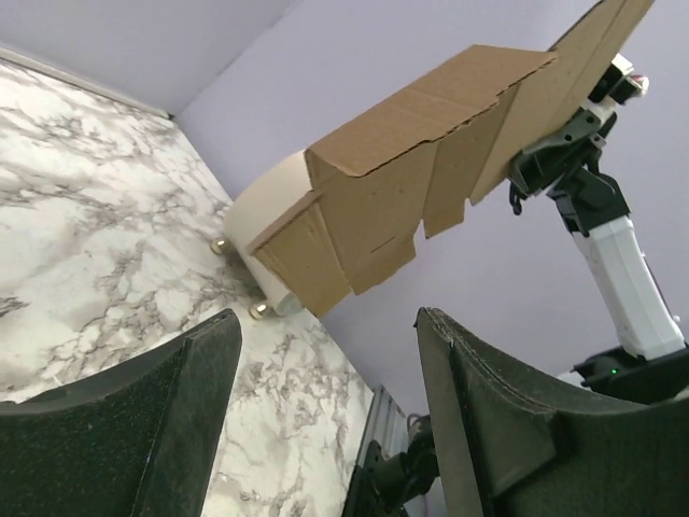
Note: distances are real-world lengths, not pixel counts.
The estimated distance from the spot at x=592, y=373 to the spot at x=347, y=92 is 67 cm.
The estimated distance from the spot at x=381, y=390 to the spot at x=62, y=161 is 71 cm.
The estimated distance from the spot at x=467, y=446 to the spot at x=104, y=107 is 76 cm.
